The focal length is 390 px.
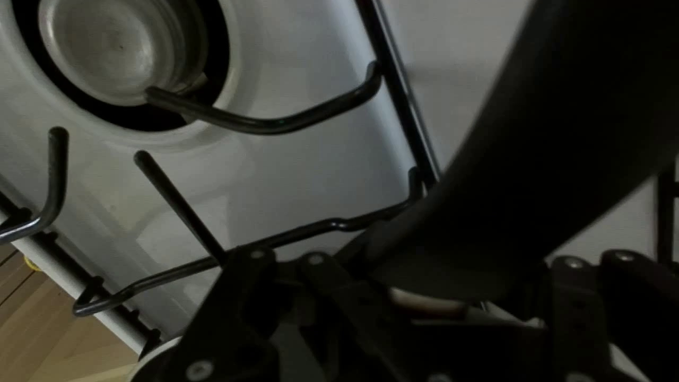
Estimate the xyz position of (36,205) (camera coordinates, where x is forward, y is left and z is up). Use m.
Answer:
(0.234, 0.184, -0.008)

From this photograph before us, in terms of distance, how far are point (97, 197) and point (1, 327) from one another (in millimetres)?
1345

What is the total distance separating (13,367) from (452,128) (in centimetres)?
145.2

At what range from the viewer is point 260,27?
7.43 inches

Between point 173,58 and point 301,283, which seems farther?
point 173,58

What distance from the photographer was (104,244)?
25.7 cm

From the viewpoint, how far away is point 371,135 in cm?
21.7

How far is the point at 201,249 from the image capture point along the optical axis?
0.858 feet

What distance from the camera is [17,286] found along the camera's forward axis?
4.258 feet

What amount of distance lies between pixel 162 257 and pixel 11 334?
4.340 ft

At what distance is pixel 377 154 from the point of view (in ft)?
0.732

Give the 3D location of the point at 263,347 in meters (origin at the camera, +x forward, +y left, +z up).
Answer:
(0.086, 0.018, -0.035)

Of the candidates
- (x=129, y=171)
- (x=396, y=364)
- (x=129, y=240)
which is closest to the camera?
(x=396, y=364)

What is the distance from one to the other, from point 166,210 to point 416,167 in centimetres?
15.7

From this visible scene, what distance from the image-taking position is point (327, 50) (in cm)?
19.3

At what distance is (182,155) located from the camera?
0.741ft

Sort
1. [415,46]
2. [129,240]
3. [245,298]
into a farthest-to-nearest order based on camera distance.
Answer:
[129,240] → [415,46] → [245,298]

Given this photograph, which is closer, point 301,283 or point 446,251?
point 446,251

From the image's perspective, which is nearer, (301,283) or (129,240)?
(301,283)

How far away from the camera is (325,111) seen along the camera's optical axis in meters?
0.149

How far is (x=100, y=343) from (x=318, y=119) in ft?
4.203

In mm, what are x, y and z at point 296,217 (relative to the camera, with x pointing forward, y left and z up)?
(249, 29, -16)
